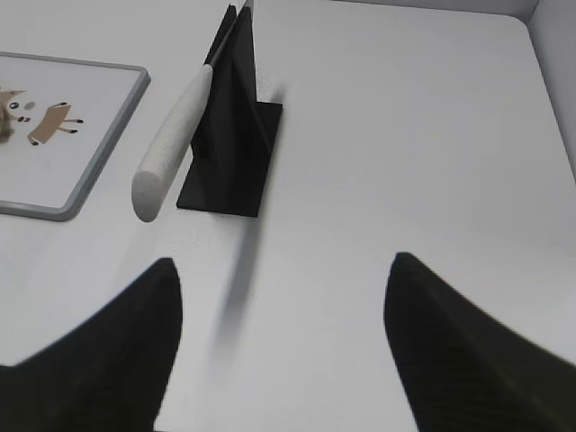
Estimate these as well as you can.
The approach-axis offset between the TCP and the black stand at (232, 141) is 297mm.
The straight-line distance between the gripper tips and the pale handle at (157, 171) is 165mm.
With respect to the gripper tips, the lateral displacement of the black stand at (232, 141) is 44mm left.
